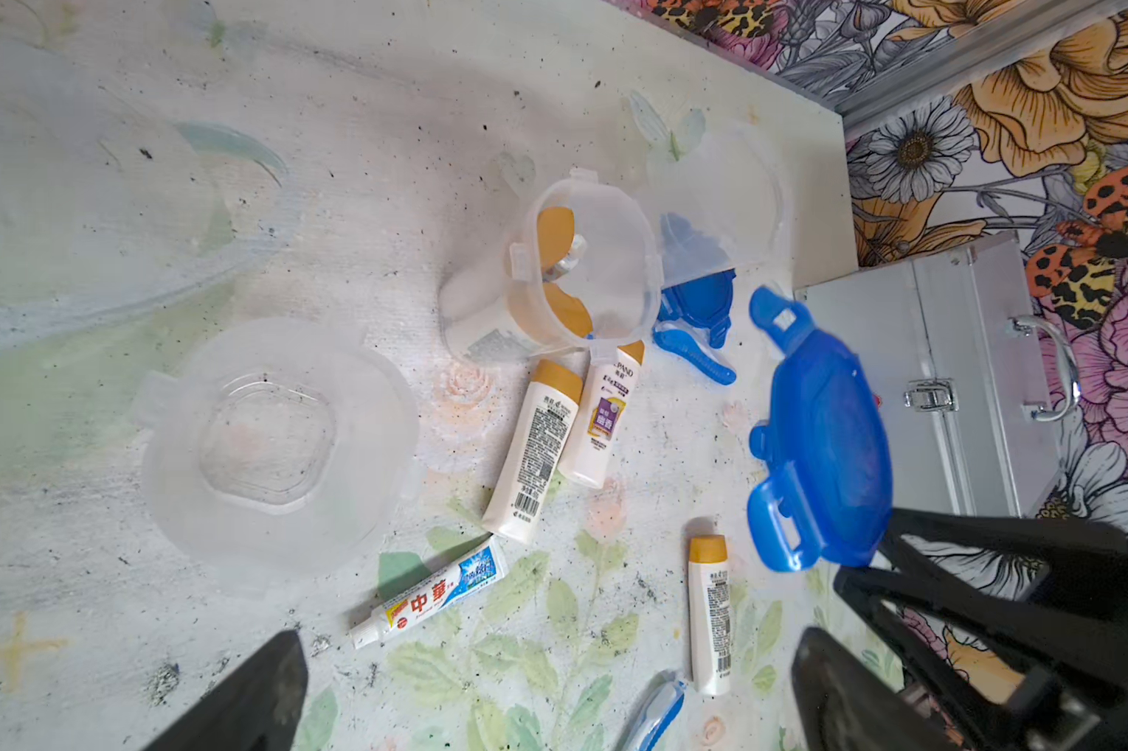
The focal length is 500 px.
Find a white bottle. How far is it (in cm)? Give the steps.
Pixel: (553, 392)
Endpoints: (504, 536), (564, 367)
Apparent size = √((564 - 504)² + (536 - 367)²) = 179 px
True size ≈ 11.8 cm
Depth = focal length · true size / apparent size = 500 · 11.8 / 179 = 33.0 cm
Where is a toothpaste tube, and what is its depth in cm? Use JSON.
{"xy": [465, 576], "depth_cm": 32.0}
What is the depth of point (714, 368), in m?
0.468
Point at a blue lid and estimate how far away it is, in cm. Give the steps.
Pixel: (819, 441)
Endpoints: (819, 557), (821, 331)
Apparent size = √((821 - 819)² + (557 - 331)²) = 226 px
True size ≈ 8.3 cm
Depth = focal length · true size / apparent size = 500 · 8.3 / 226 = 18.4 cm
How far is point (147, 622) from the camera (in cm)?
24.2
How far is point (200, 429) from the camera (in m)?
0.261
